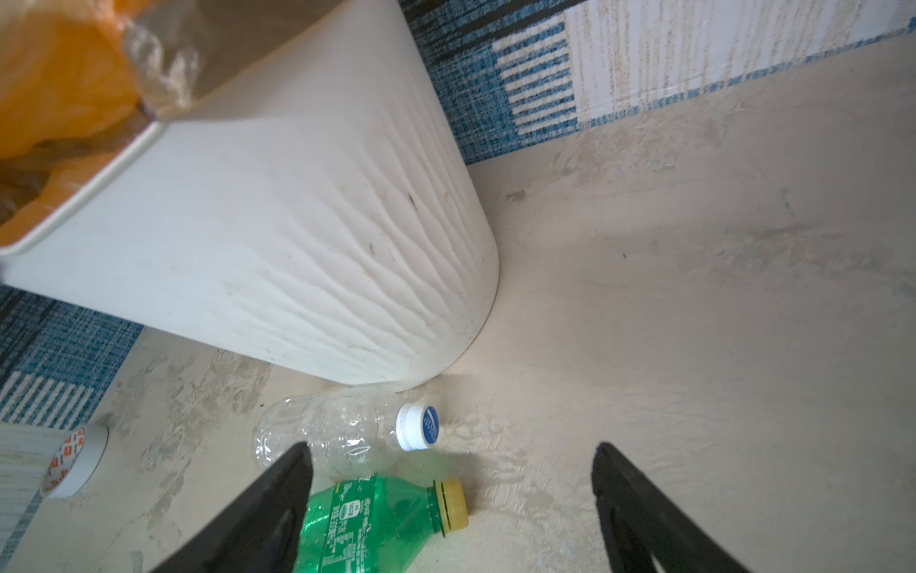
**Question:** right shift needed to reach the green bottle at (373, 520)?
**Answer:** No.

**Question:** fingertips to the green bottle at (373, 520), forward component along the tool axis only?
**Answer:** 2.4in.

